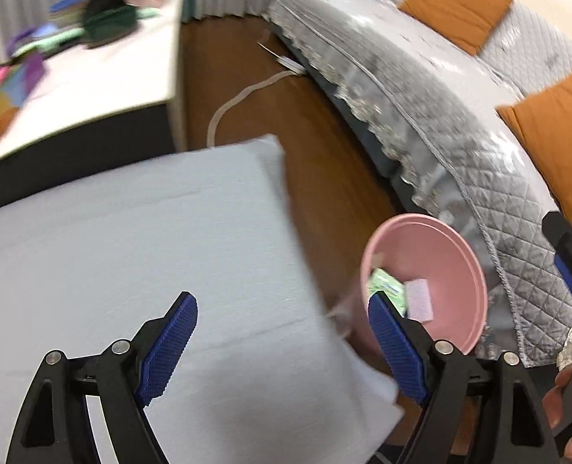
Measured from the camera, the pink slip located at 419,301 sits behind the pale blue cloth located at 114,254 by 210 millimeters.
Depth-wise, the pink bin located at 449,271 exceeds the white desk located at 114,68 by 136 millimeters.
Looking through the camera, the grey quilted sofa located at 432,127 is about 479 millimeters away.
